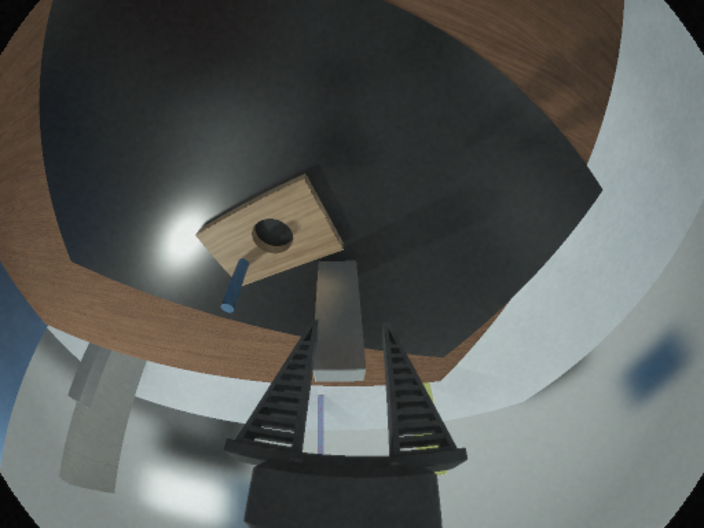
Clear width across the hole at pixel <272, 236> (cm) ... 3.8cm
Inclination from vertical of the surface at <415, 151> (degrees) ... 90 deg
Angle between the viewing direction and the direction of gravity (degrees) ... 42 deg
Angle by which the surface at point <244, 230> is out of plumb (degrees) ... 89 deg
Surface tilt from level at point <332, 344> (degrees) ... 90 deg
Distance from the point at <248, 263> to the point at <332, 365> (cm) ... 13.0cm
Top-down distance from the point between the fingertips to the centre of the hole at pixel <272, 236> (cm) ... 6.5cm
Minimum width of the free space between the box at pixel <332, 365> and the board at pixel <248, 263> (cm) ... 1.0cm
